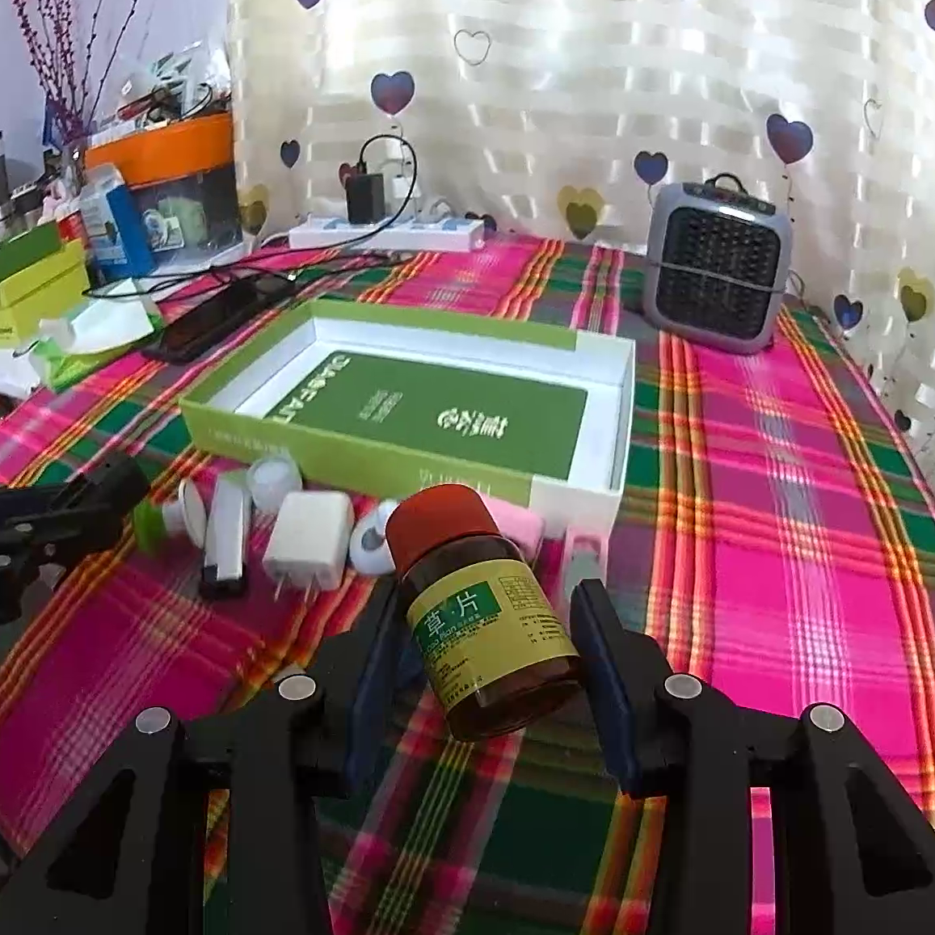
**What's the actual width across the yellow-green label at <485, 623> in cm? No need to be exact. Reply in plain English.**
Roughly 3 cm.

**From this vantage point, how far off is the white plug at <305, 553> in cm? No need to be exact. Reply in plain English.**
Roughly 19 cm.

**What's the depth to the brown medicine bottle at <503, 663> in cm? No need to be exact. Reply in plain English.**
9 cm.

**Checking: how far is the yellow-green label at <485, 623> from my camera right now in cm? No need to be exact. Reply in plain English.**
The depth is 9 cm.

